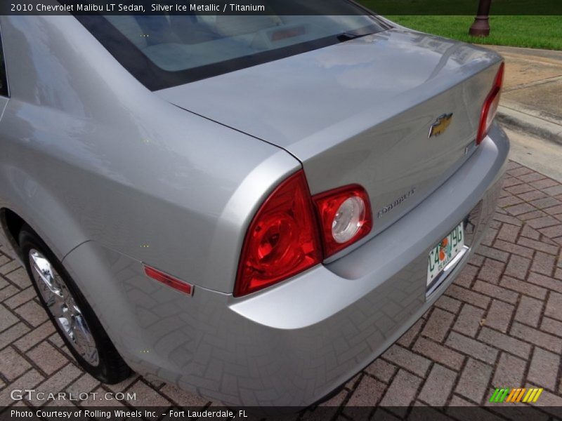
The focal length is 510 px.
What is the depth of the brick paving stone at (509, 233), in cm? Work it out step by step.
Edges: (496, 232), (518, 236)
Physical span ≈ 14.2 cm
Span in the image = √((518 - 496)² + (236 - 232)²) = 22 px
Depth = focal length · physical span / span in the image = 510 · 14.2 / 22 = 329.2 cm
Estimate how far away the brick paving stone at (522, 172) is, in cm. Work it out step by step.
Edges: (508, 174), (534, 171)
Physical span ≈ 20.7 cm
Span in the image = √((534 - 508)² + (174 - 171)²) = 26 px
Depth = focal length · physical span / span in the image = 510 · 20.7 / 26 = 406.0 cm
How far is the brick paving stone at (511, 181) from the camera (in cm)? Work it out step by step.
Edges: (501, 186), (521, 181)
Physical span ≈ 15.4 cm
Span in the image = √((521 - 501)² + (186 - 181)²) = 21 px
Depth = focal length · physical span / span in the image = 510 · 15.4 / 21 = 374.0 cm
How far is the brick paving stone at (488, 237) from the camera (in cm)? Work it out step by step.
Edges: (491, 227), (483, 246)
Physical span ≈ 12.4 cm
Span in the image = √((491 - 483)² + (246 - 227)²) = 21 px
Depth = focal length · physical span / span in the image = 510 · 12.4 / 21 = 301.1 cm
